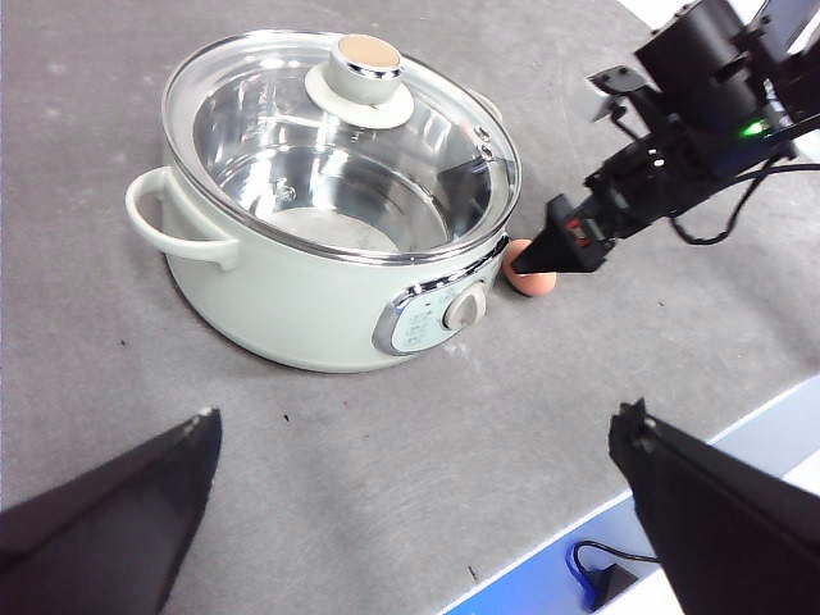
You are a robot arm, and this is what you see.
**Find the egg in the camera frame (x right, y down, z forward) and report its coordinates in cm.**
[10.4, -2.1, 52.8]

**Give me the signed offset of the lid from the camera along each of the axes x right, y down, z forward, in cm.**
[-0.2, -10.2, 50.7]

